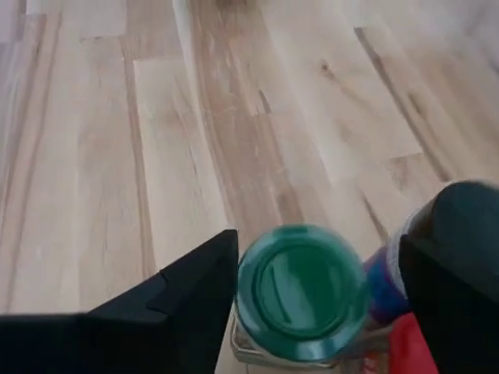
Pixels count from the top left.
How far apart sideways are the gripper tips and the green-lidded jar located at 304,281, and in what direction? left by 0.5cm
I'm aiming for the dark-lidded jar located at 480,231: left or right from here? right
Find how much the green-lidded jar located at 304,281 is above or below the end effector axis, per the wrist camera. down by 1.2cm
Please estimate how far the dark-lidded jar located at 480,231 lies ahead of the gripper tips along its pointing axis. around 1.5cm
